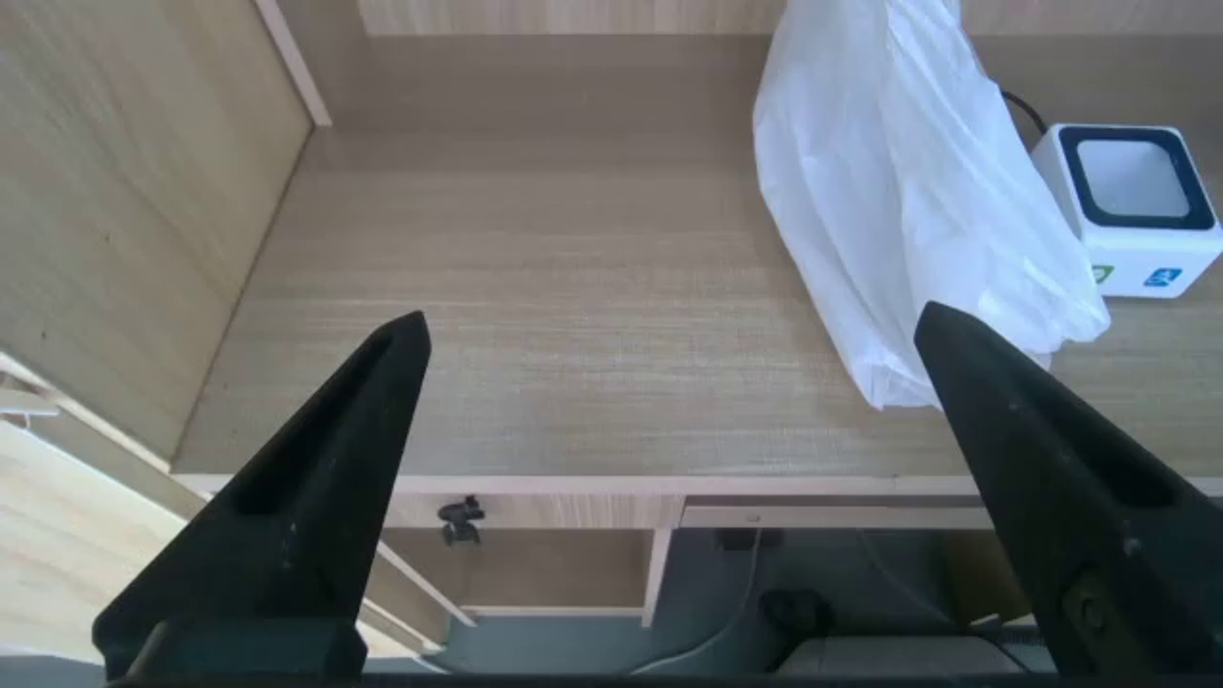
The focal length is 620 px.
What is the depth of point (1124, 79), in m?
0.584
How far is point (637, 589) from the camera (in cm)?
87.6
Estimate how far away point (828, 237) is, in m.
0.389
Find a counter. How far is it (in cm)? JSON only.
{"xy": [555, 287], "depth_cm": 43.2}
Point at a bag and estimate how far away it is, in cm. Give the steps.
Pixel: (899, 211)
Edge pixels: (786, 247), (1016, 136)
Apparent size = sqrt((1016 - 786)^2 + (247 - 136)^2) = 255 px
Actual size ≈ 14.0 cm
Distance = focal length * actual size / apparent size = 620 * 14.0 / 255 = 34.0 cm
